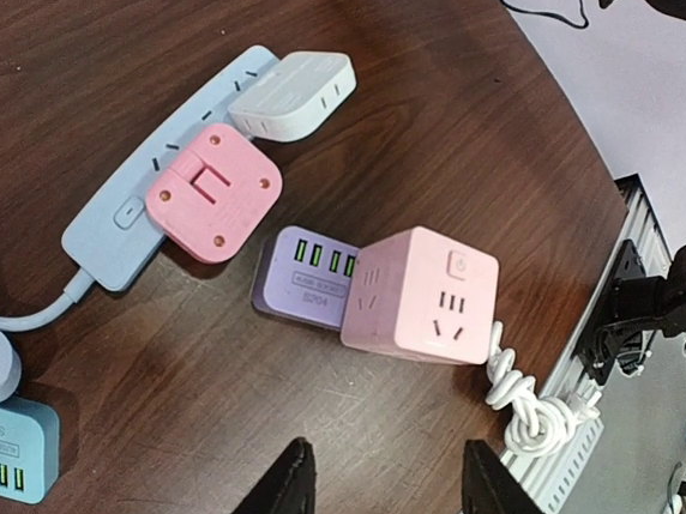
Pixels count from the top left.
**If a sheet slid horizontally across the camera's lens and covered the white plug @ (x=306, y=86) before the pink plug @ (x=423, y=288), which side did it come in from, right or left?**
Left

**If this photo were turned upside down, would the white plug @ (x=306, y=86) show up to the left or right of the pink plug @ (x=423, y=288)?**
Right

